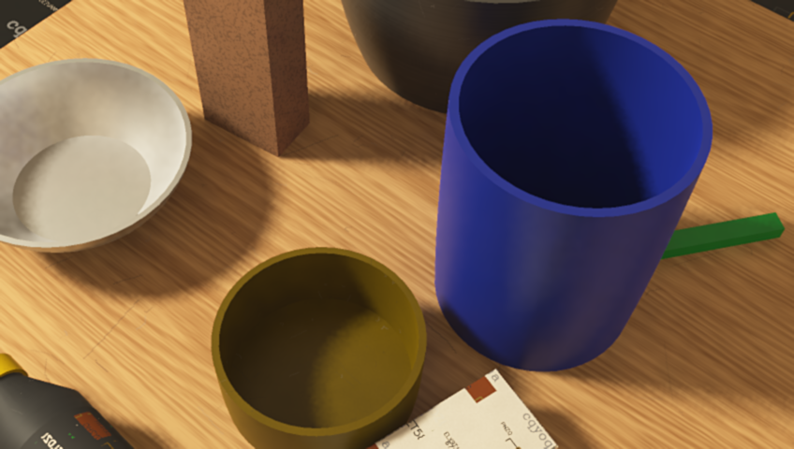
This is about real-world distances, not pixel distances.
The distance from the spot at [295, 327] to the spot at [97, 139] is 19 centimetres.
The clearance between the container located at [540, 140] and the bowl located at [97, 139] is 15 centimetres.
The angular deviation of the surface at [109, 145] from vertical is 90°.
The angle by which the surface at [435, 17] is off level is 88°.
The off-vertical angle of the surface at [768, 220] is 90°.
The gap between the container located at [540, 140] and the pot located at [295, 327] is 2 centimetres.
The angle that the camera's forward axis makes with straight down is 36°.
